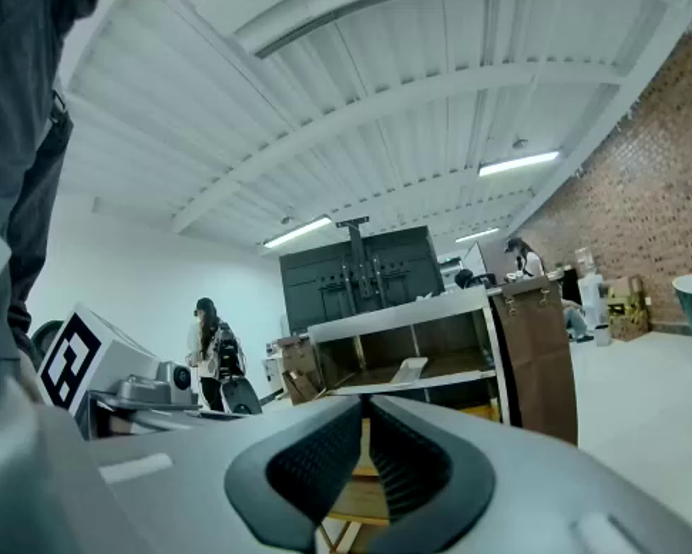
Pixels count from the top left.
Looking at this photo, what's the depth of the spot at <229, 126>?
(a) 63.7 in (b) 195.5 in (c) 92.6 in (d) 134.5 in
(a)
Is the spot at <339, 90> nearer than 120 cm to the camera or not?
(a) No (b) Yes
(a)
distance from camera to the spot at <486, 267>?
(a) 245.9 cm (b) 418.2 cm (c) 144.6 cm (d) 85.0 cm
(a)
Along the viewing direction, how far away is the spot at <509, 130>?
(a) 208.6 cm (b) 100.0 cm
(a)
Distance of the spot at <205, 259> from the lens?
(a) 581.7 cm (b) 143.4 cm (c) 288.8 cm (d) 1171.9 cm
(c)
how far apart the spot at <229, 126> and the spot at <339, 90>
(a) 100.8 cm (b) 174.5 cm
(a)
